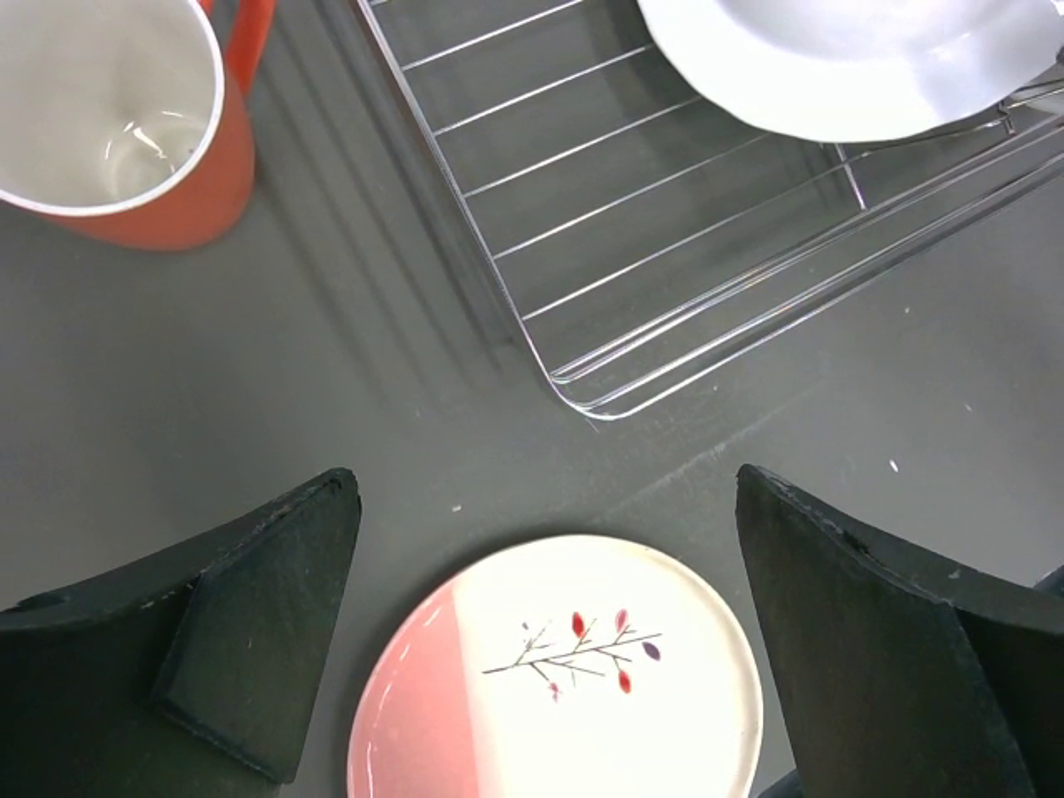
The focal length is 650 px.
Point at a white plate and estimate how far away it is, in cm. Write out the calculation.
Position in the image: (574, 665)
Opposite edges: (378, 666), (753, 666)
Span in the image = 753 - 378 = 375 px
Real span ~ 19.1 cm
Depth = focal length * real span / span in the image = 650 * 19.1 / 375 = 33.1 cm
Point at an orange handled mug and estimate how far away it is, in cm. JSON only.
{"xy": [127, 145], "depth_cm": 27.0}
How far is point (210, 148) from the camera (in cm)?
19.4
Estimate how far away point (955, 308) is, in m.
0.378
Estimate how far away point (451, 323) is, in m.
0.310
